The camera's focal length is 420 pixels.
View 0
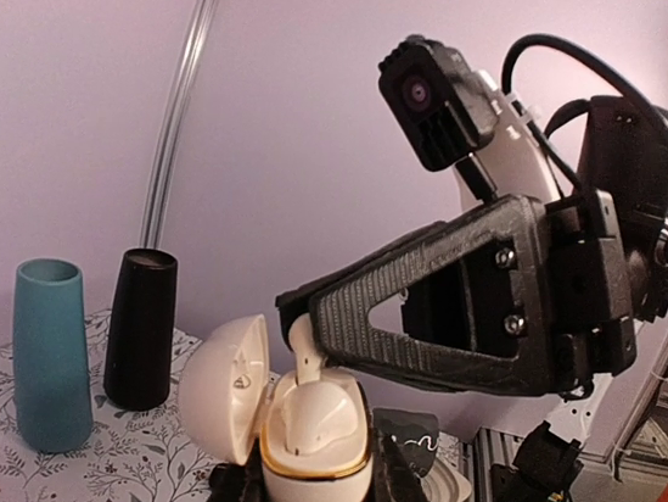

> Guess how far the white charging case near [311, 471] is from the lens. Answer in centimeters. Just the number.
6.8
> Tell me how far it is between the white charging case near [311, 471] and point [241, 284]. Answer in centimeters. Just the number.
72.3
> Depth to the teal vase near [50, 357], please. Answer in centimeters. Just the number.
34.0
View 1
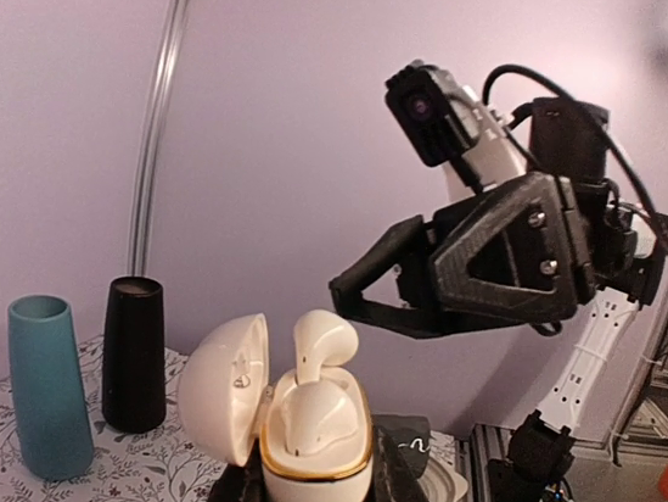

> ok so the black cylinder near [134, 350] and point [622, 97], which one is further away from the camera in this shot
point [622, 97]
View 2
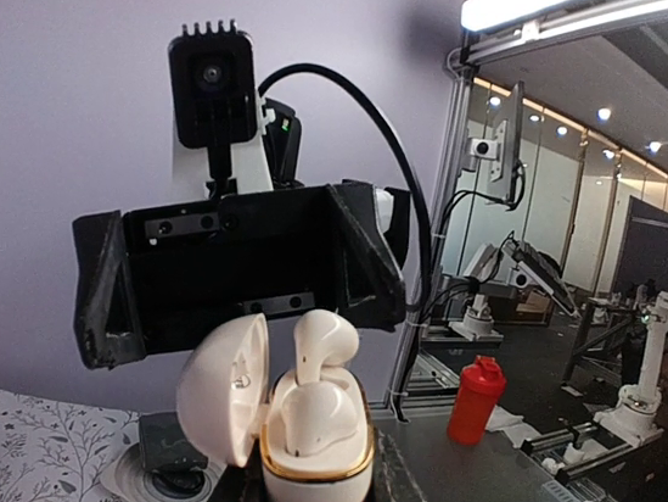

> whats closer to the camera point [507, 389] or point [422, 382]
point [422, 382]
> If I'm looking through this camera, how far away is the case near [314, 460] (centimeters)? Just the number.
6.9
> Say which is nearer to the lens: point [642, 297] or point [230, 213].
point [230, 213]
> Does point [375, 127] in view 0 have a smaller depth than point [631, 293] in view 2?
yes
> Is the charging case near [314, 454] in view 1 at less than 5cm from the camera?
no
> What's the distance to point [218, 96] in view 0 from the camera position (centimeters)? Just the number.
73.4
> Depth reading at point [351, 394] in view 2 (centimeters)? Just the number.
8.3
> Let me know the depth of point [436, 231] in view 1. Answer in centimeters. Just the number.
21.8
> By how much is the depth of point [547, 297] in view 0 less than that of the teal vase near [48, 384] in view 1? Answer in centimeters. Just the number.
21.8
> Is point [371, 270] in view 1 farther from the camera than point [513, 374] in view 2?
no
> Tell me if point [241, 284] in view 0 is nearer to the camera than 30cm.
no
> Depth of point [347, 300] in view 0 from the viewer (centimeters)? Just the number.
10.7
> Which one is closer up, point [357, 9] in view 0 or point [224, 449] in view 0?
point [224, 449] in view 0
